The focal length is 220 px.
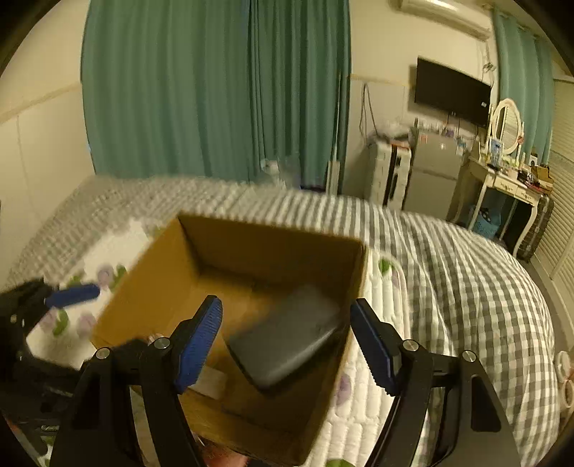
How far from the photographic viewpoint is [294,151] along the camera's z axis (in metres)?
2.01

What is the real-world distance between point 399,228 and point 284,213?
218mm

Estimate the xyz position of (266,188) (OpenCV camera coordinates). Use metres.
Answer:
(-0.047, -0.120, 0.494)

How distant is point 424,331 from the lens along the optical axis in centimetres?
20.5

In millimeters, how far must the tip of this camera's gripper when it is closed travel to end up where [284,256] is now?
103

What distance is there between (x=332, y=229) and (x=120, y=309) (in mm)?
331

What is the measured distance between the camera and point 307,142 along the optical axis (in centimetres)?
191.0

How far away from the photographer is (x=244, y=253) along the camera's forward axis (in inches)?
9.85

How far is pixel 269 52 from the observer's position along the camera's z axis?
1498 millimetres

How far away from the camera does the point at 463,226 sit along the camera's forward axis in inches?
60.29

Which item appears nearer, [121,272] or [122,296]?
[122,296]

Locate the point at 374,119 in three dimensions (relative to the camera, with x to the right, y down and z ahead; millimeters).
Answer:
(746, -1022, 1567)

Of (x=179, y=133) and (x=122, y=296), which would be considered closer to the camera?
(x=122, y=296)

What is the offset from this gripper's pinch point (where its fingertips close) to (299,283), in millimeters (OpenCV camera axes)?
(14, 13, 126)

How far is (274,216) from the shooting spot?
1.327 ft

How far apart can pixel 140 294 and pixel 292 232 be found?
0.587 feet

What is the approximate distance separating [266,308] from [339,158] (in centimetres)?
192.4

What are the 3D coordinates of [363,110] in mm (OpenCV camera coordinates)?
(657, -1105, 1564)

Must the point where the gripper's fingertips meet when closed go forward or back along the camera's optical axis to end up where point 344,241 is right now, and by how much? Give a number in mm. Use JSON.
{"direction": "forward", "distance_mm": 60}

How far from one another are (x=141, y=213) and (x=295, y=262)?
1.281 ft

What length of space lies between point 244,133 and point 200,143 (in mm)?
675

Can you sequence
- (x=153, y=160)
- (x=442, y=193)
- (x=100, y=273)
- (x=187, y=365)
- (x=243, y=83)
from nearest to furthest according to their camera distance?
(x=187, y=365), (x=100, y=273), (x=153, y=160), (x=442, y=193), (x=243, y=83)

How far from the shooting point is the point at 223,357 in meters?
0.22

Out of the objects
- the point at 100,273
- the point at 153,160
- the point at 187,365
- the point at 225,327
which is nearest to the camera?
the point at 187,365

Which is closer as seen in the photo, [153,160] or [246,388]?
[246,388]

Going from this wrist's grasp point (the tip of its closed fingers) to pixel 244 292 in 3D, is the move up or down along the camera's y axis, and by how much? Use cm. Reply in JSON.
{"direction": "down", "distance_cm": 3.1}

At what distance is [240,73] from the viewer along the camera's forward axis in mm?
1523
